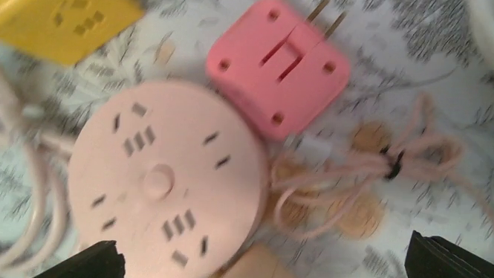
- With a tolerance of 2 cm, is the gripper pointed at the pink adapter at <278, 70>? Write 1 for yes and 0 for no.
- 0
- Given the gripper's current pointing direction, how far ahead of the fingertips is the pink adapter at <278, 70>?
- 0.091 m
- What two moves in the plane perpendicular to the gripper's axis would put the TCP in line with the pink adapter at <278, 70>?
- right by 0.002 m / up by 0.036 m
